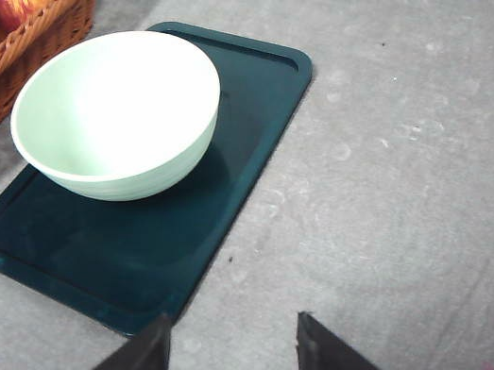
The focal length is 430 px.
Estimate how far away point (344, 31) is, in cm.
38.3
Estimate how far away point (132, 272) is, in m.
0.27
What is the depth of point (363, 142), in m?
0.32
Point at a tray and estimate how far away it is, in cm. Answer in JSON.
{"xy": [124, 261], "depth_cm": 27.8}
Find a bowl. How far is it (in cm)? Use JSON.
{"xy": [115, 117], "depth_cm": 32.1}
